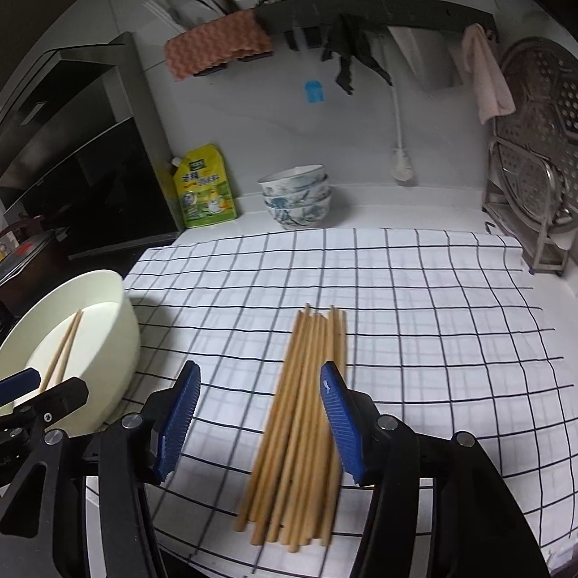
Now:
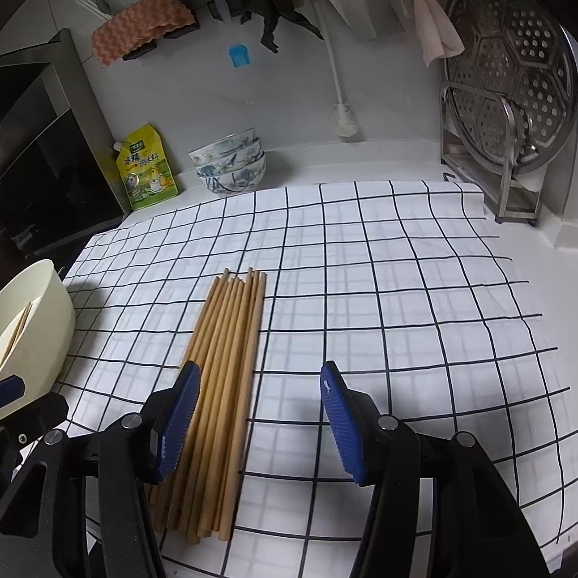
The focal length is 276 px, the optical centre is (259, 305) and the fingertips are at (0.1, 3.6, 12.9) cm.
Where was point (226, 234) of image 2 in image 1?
[299, 268]
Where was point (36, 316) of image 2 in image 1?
[113, 332]
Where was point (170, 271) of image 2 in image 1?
[246, 299]
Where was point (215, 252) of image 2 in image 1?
[291, 285]
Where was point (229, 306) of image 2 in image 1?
[316, 340]
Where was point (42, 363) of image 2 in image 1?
[114, 379]
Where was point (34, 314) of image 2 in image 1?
[107, 328]
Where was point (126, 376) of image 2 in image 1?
[211, 399]
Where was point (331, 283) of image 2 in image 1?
[402, 325]
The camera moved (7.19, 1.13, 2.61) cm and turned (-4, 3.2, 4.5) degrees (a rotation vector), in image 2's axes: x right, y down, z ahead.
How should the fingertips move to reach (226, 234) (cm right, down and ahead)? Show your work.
In image 1: (299, 268)
Lens distortion: small
Corrected for the turn = (299, 268) rotated by (4, -3.2, -4.5) degrees = (280, 246)
Parallax in x = 280 - 226 = 54 px
Pixels from centre = 280 - 259 = 21 px
Depth = (focal length * move right - pixels from centre * move ahead) / parallax = (276 * 7.19 - 21 * 2.61) / 54 = (1984.44 - 54.81) / 54 = 1929.63 / 54 = 35.7 cm
Right of the camera ≈ -4.4 cm
Down from the camera ≈ -9.4 cm
From the fingertips = (right, down, depth) - fingertips = (-4.4, -9.4, 35.7) - (0.1, 3.6, 12.9) = (-4.5, -13.0, 22.8) cm
Between the fingers? no
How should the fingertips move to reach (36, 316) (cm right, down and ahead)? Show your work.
In image 1: (113, 332)
Lens distortion: too large to triangulate
Depth ≈ 21.7 cm
Right of the camera ≈ -23.3 cm
Down from the camera ≈ 1.1 cm
From the fingertips = (right, down, depth) - fingertips = (-23.3, 1.1, 21.7) - (0.1, 3.6, 12.9) = (-23.4, -2.5, 8.8) cm
Between the fingers? no
